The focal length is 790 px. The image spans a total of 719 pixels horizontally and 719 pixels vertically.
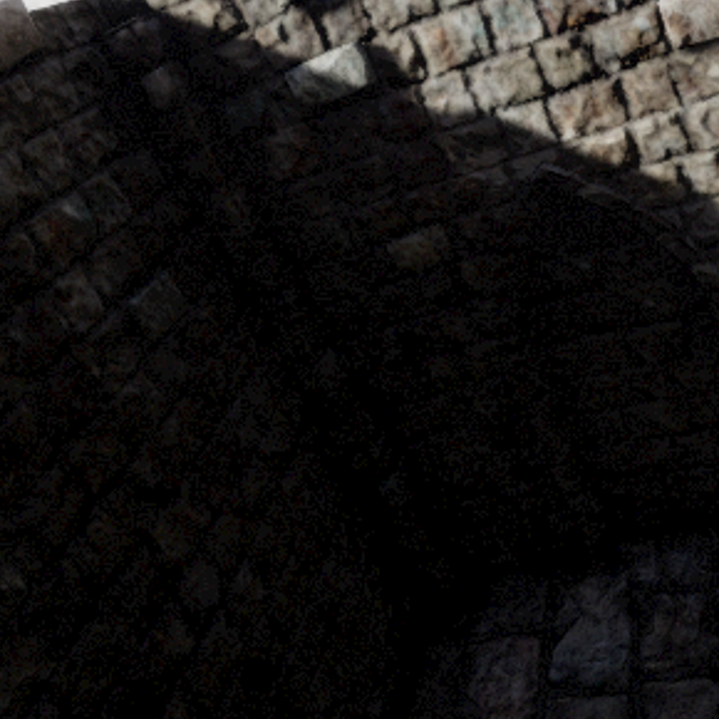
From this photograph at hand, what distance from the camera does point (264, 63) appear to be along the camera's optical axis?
6.38 m

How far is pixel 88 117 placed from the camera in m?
5.87

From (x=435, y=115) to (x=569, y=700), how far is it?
5206 millimetres

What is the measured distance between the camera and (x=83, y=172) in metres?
5.70

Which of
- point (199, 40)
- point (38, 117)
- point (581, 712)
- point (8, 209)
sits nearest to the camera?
point (8, 209)

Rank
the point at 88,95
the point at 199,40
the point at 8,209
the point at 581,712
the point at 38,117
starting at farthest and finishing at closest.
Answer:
the point at 581,712, the point at 199,40, the point at 88,95, the point at 38,117, the point at 8,209

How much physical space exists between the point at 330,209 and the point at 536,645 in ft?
15.0

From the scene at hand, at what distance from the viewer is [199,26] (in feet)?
20.8

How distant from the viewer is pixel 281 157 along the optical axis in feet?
22.3

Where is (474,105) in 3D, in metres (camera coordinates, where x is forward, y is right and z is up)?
(6.07, 0.92, 2.07)

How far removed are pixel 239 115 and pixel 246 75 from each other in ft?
1.17

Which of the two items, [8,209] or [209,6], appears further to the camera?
[209,6]

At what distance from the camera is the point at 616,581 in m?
8.08

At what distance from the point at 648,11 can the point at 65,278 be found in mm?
4482

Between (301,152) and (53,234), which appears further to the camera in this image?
(301,152)

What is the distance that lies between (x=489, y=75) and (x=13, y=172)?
3415 mm

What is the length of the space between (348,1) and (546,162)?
2.04m

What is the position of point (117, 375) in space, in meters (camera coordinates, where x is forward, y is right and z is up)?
(5.68, -1.59, -0.04)

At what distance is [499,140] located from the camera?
20.3 ft

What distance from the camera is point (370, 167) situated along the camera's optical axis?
6607 mm

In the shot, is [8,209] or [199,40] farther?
[199,40]

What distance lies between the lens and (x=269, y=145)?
676 cm

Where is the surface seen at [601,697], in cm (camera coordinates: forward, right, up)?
(728, 213, -284)
